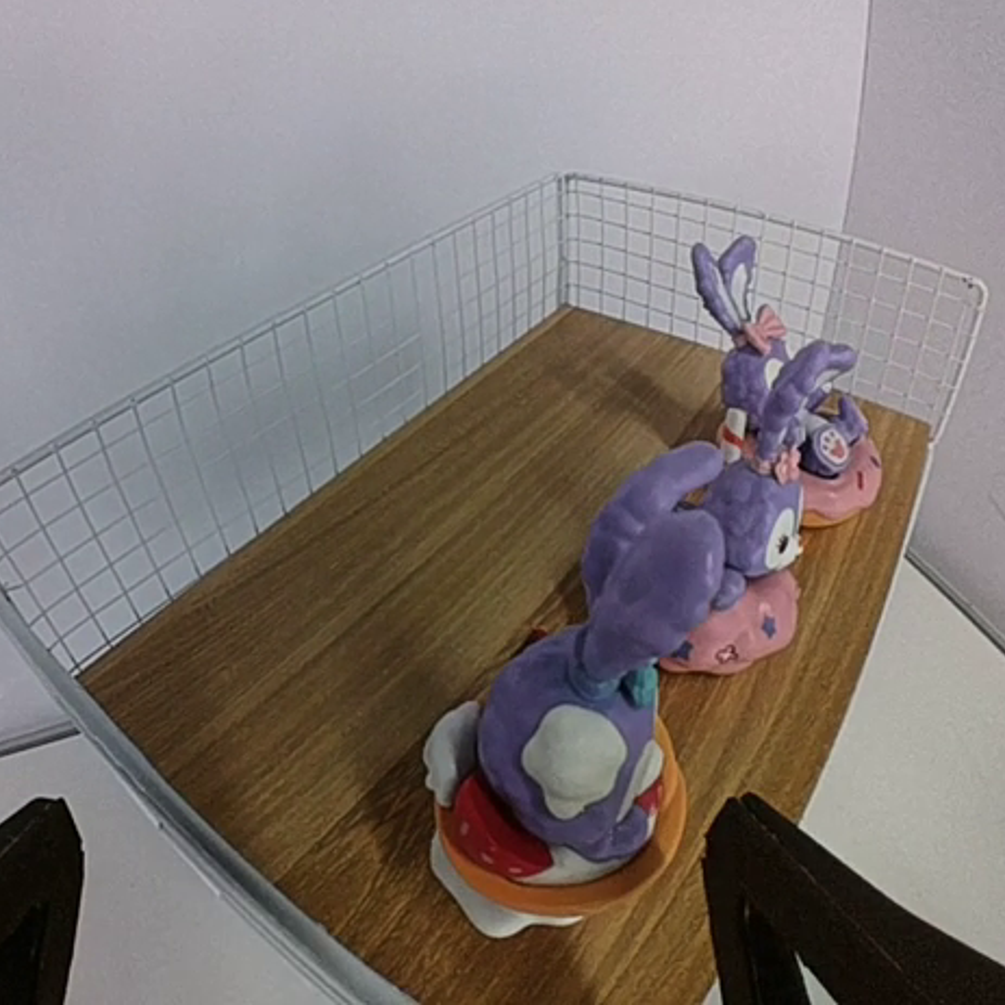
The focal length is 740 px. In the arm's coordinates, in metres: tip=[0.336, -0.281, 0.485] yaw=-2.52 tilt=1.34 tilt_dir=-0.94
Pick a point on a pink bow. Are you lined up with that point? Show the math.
Pink bow: pixel (756, 333)
Spot straight below the gripper: (412, 964)
Gap right in the picture ≈ 0.118 m
Gap up in the picture ≈ 0.159 m
Picture right, in the arm's axes = (cos(yaw), sin(yaw)) = (cos(-2.52), sin(-2.52)) = (-0.813, -0.582)
Picture up, in the arm's axes = (-sin(yaw), cos(yaw)) = (0.582, -0.813)
Move = gap right × picture right + gap up × picture up = 0.118 × (-0.813, -0.582) + 0.159 × (0.582, -0.813) = (-0.003, -0.198) m
Target = tip + move = (0.336, -0.281) + (-0.003, -0.198) = (0.333, -0.479) m
Length of the move = √((-0.003)² + (-0.198)²) = 0.198 m
Lined up (within 0.02 m)? 0.198 ≥ 0.02, so no
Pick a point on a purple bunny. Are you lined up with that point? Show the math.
Purple bunny: pixel (569, 749)
Spot straight below the gripper: (412, 964)
Gap right in the picture ≈ 0.025 m
Gap up in the picture ≈ 0.011 m
Picture right, in the arm's axes = (cos(yaw), sin(yaw)) = (cos(-2.52), sin(-2.52)) = (-0.813, -0.582)
Picture up, in the arm's axes = (-sin(yaw), cos(yaw)) = (0.582, -0.813)
Move = gap right × picture right + gap up × picture up = 0.025 × (-0.813, -0.582) + 0.011 × (0.582, -0.813) = (-0.014, -0.023) m
Target = tip + move = (0.336, -0.281) + (-0.014, -0.023) = (0.322, -0.304) m
Length of the move = √((-0.014)² + (-0.023)²) = 0.027 m
Lined up (within 0.02 m)? 0.027 ≥ 0.02, so no
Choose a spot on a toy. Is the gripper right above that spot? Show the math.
Toy: pixel (838, 456)
Spot straight below the gripper: (412, 964)
Gap right in the picture ≈ 0.142 m
Gap up in the picture ≈ 0.127 m
Picture right, in the arm's axes = (cos(yaw), sin(yaw)) = (cos(-2.52), sin(-2.52)) = (-0.813, -0.582)
Picture up, in the arm's axes = (-sin(yaw), cos(yaw)) = (0.582, -0.813)
Move = gap right × picture right + gap up × picture up = 0.142 × (-0.813, -0.582) + 0.127 × (0.582, -0.813) = (-0.042, -0.186) m
Target = tip + move = (0.336, -0.281) + (-0.042, -0.186) = (0.294, -0.467) m
Length of the move = √((-0.042)² + (-0.186)²) = 0.191 m
Lined up (within 0.02 m)? 0.191 ≥ 0.02, so no
